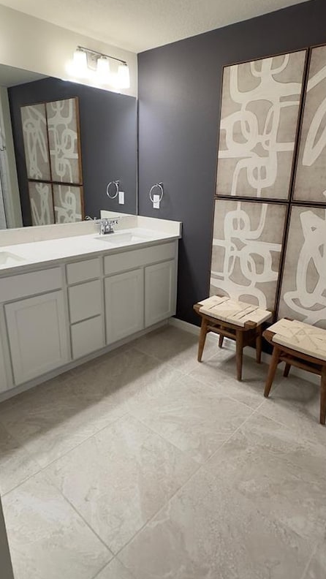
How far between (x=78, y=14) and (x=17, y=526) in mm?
2897

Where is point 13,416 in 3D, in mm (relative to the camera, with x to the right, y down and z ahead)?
(-907, 762, 2039)

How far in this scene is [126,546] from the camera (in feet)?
4.48

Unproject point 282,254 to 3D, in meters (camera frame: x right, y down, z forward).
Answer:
(0.86, -0.26, 2.30)

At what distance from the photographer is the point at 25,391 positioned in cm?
225

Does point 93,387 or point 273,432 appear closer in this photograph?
point 273,432

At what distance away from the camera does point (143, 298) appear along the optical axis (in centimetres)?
281

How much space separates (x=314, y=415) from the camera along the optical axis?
2.07 meters

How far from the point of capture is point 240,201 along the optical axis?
2410 millimetres

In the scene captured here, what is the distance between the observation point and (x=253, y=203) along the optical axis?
2346mm

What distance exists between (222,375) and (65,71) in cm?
257

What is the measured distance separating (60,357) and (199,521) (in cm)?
133

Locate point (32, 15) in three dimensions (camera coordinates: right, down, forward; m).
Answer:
(-0.87, -1.83, 2.07)

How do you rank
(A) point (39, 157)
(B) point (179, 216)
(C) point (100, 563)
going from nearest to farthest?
(C) point (100, 563) → (A) point (39, 157) → (B) point (179, 216)

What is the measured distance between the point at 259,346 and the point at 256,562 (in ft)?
4.81

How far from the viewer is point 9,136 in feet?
7.26

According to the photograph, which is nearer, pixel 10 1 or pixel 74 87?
pixel 10 1

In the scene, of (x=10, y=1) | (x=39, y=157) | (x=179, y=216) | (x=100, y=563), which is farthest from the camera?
(x=179, y=216)

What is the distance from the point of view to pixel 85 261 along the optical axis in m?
2.27

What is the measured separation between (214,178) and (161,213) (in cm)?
65

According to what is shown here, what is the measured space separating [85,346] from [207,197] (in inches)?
59.9

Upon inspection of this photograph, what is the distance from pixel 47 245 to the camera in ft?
8.10

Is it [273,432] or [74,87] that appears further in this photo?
[74,87]
